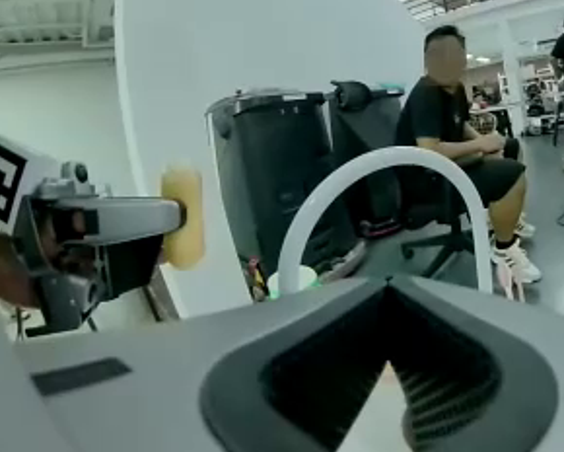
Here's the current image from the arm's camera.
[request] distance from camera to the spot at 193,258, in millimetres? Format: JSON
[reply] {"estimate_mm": 266}
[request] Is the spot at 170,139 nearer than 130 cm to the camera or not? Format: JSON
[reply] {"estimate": true}
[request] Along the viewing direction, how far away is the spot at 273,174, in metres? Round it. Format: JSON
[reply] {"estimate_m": 1.42}
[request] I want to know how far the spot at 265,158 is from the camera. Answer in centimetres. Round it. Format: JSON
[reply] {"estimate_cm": 140}
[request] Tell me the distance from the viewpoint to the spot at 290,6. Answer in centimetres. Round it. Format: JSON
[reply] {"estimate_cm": 197}
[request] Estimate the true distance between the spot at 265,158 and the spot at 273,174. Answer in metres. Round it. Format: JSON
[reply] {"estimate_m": 0.08}
